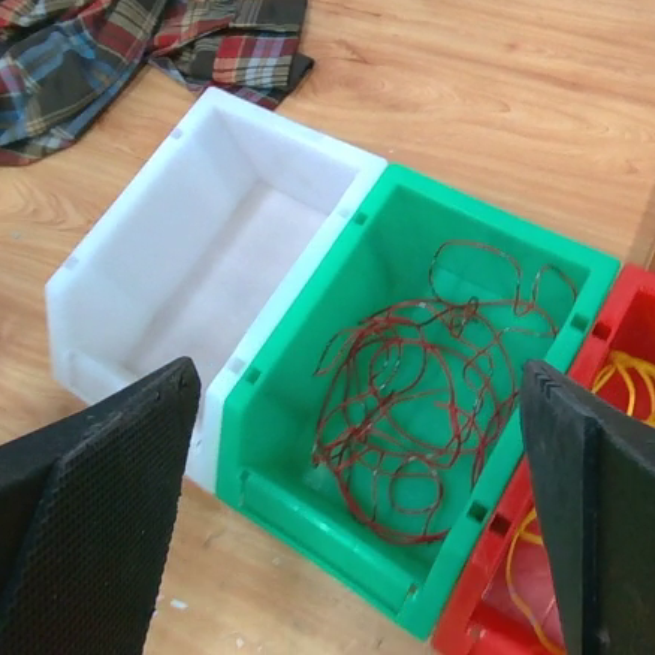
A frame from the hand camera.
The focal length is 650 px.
Prompt: Relative to the gripper, is the white plastic bin @ (178, 281) positioned on the left or the right in this image?
Response: left

Prompt: Would the fingertips overshoot the level of the white plastic bin @ (178, 281) were the gripper moved 7.2 cm forward along its axis? Return a boolean.
Response: false

